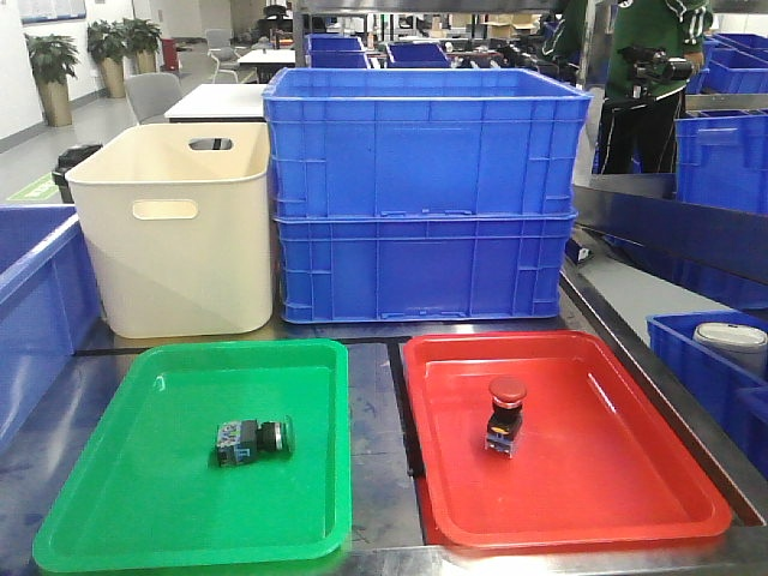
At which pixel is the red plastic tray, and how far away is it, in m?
(591, 461), 0.618 m
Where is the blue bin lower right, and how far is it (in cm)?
(725, 393), 100.6 cm
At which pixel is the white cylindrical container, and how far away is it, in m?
(745, 345), 1.143 m
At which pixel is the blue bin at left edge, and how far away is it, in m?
(52, 312), 0.726 m
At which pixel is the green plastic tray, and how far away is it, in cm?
(151, 478), 59.6 cm
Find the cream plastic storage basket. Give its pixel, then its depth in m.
(177, 226), 0.753 m
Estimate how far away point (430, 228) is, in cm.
81.7
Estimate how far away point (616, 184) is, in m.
1.135
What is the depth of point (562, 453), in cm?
63.1
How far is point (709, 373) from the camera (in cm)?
105.6
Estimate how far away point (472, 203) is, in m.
0.803
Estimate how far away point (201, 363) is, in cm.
76.2
